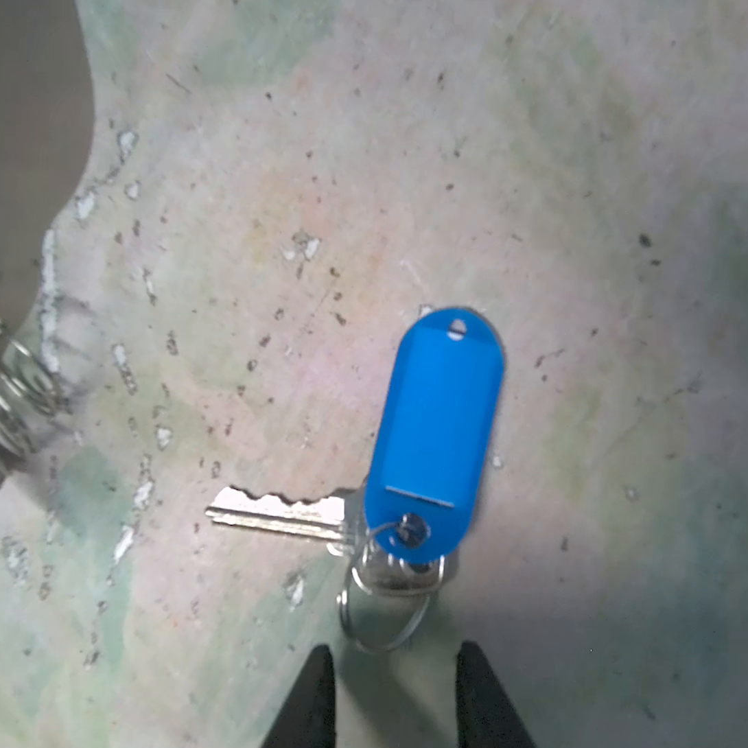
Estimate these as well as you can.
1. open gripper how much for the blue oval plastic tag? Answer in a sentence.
The real-world width of the blue oval plastic tag is close to 2.2 centimetres.
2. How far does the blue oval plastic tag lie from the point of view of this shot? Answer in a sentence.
In camera coordinates, the blue oval plastic tag has a depth of 9.2 centimetres.
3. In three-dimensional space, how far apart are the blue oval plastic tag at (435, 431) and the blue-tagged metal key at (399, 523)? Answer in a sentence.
Going straight from the blue oval plastic tag at (435, 431) to the blue-tagged metal key at (399, 523) covers 1.9 centimetres.
